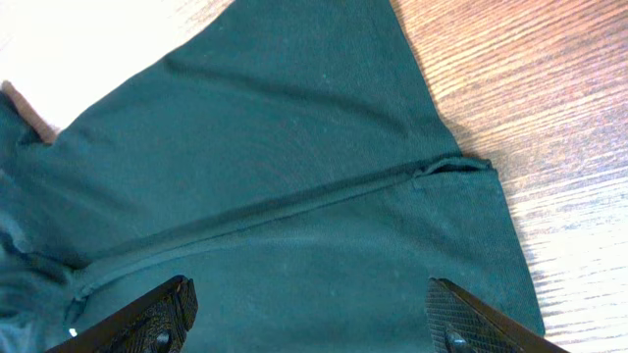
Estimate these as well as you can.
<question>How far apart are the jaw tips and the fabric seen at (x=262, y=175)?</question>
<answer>roughly 0.178 m</answer>
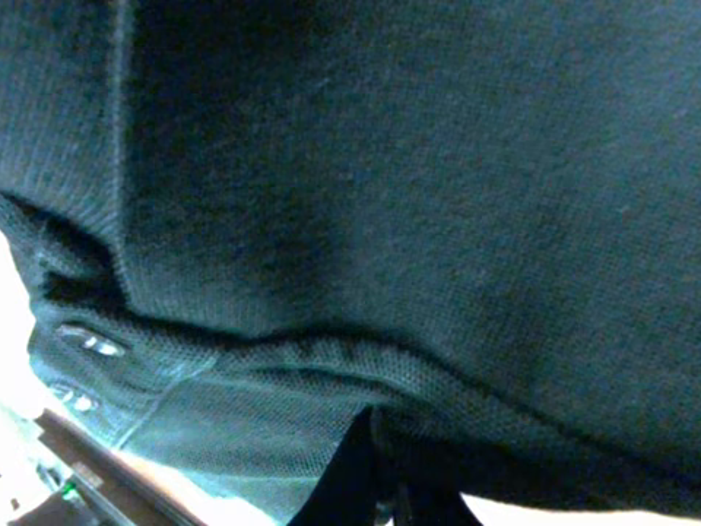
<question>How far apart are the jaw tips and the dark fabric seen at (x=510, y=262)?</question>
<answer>roughly 0.044 m</answer>
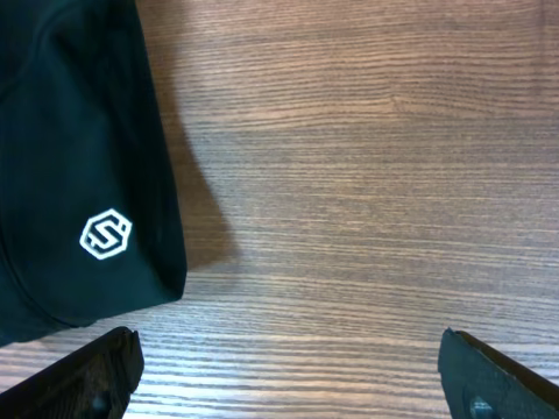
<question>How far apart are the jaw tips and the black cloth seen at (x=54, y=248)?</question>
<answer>roughly 0.152 m</answer>
